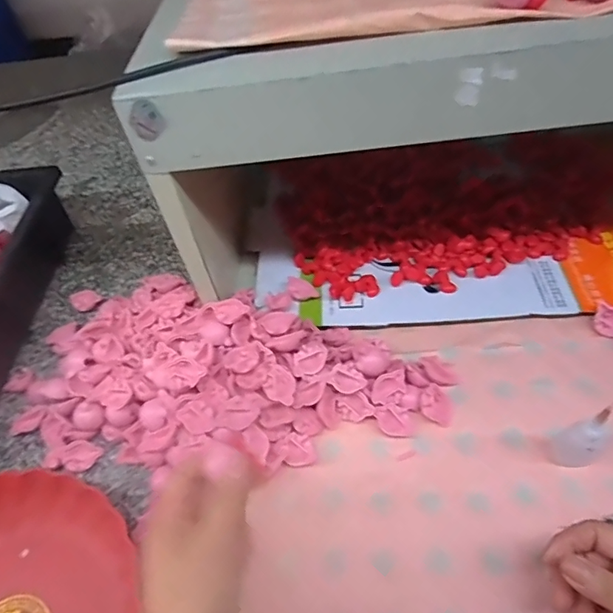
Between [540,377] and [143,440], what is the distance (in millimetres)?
379

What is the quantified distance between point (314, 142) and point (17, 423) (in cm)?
41.2

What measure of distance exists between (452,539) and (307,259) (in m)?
0.326

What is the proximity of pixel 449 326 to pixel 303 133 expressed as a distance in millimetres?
274

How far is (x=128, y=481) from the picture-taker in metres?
0.456

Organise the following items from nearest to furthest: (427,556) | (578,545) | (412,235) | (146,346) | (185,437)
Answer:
(578,545) < (427,556) < (185,437) < (146,346) < (412,235)

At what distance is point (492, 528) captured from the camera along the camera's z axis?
0.387 meters

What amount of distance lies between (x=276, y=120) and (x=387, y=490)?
313 millimetres

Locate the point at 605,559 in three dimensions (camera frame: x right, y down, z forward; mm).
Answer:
(196, 165, 319)

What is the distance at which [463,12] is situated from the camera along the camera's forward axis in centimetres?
32.1

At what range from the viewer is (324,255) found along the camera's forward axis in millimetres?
544

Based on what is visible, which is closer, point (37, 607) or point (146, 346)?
point (37, 607)

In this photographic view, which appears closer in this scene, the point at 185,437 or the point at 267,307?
the point at 185,437

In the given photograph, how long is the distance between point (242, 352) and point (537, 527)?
0.928 ft

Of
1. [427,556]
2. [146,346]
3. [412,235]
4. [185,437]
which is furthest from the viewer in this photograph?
[412,235]

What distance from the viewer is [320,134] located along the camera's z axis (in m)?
0.347

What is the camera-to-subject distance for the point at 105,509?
1.274ft

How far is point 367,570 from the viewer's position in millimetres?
384

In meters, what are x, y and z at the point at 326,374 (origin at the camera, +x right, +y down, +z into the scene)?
(0.019, 0.064, 0.451)

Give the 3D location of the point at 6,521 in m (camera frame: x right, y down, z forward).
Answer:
(-0.261, 0.187, 0.420)

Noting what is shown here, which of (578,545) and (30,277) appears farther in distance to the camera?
(30,277)

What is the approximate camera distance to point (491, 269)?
20.51 inches

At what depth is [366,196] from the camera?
61.0cm
